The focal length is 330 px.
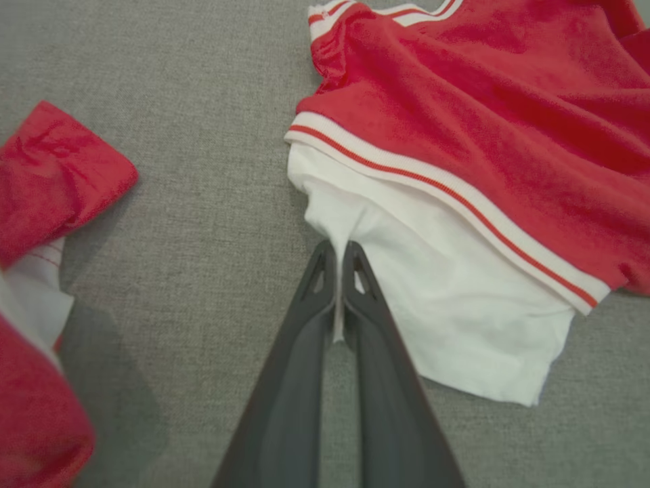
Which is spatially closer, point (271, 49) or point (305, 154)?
point (305, 154)

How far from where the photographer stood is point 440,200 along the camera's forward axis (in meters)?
0.157

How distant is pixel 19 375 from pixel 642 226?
0.723ft

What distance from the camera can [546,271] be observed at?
0.146 metres

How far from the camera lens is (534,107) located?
166 mm

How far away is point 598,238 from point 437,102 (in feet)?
0.329

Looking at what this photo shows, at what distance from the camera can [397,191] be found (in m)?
0.156

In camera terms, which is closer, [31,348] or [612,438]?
[31,348]

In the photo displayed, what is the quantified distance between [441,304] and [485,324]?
0.066 feet

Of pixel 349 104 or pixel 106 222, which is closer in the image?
pixel 106 222

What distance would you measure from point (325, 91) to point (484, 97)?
0.083m

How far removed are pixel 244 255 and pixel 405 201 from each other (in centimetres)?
7.7

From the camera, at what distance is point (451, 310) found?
0.138 m

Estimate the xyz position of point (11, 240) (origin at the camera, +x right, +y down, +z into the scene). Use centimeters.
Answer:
(-9.6, -0.1, 9.9)

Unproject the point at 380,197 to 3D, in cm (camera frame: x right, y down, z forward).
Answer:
(2.6, -2.2, 15.3)

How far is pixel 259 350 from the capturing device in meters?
0.128

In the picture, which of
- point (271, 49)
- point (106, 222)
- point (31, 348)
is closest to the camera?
point (31, 348)

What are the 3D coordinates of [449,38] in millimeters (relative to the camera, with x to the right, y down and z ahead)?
(73, -121, 187)

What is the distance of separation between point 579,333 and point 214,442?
16.1 cm

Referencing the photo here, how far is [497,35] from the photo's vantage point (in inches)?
7.44

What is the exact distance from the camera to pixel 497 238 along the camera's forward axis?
0.490ft

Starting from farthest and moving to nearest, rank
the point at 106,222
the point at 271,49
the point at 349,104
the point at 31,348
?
the point at 271,49 → the point at 349,104 → the point at 106,222 → the point at 31,348

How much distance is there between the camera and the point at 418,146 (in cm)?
16.0
